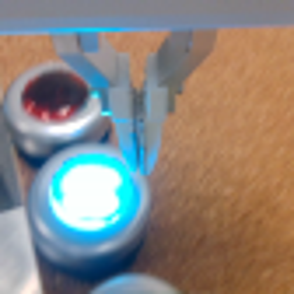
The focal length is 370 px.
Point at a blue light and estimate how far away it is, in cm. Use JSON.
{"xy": [89, 190], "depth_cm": 19.6}
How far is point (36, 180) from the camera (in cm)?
20.3
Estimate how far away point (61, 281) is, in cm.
21.0
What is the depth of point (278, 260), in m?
0.227
